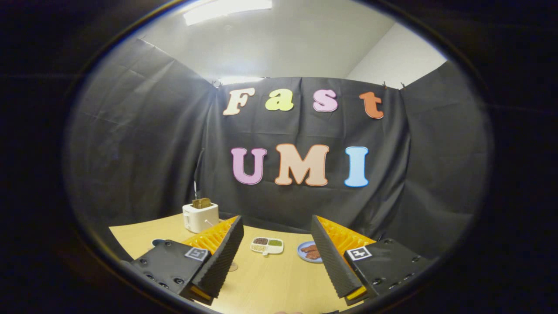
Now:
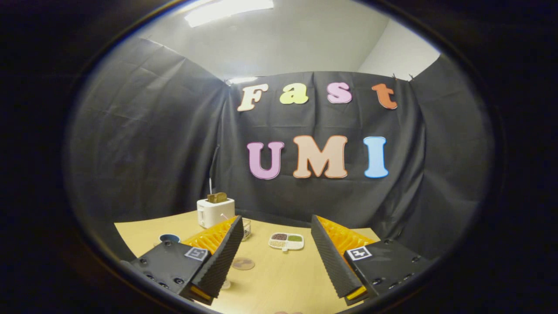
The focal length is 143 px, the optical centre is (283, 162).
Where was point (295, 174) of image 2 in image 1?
[277, 181]
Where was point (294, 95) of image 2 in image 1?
[280, 101]
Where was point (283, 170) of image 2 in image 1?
[265, 177]
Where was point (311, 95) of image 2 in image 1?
[297, 102]
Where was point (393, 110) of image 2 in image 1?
[379, 120]
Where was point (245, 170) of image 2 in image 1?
[228, 175]
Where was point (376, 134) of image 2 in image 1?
[359, 143]
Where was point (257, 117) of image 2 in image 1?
[242, 122]
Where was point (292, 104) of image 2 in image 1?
[277, 111]
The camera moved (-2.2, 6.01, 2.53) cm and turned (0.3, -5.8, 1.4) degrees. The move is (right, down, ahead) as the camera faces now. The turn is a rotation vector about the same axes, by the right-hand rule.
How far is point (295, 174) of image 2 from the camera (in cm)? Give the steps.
In image 1: (277, 181)
Lens distortion: small
Corrected for the turn = (277, 181) rotated by (-0.3, 5.8, -1.4) degrees = (292, 182)
Disparity in y = 182 - 174 = 8 px, too small to triangulate
Estimated depth ≈ 91.7 cm
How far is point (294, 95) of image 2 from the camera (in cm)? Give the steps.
In image 1: (280, 101)
Lens distortion: too large to triangulate
Estimated depth ≈ 100.1 cm
